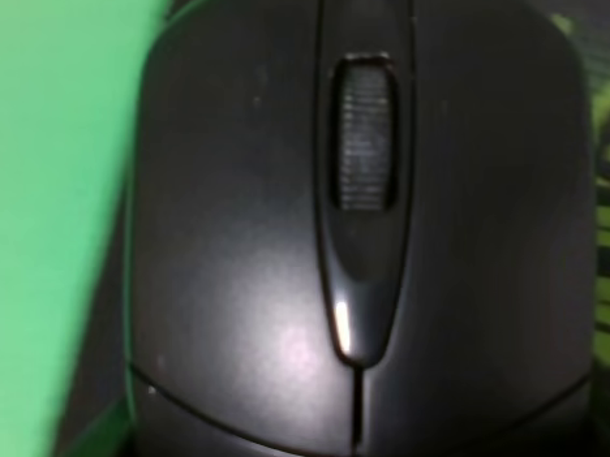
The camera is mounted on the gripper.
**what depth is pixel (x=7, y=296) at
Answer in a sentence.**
The photo places pixel (x=7, y=296) at a depth of 0.186 meters.

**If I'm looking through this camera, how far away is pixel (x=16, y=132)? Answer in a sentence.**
The range from the camera to pixel (x=16, y=132) is 0.182 meters.

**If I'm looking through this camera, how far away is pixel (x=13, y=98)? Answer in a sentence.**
The camera is separated from pixel (x=13, y=98) by 0.181 meters.

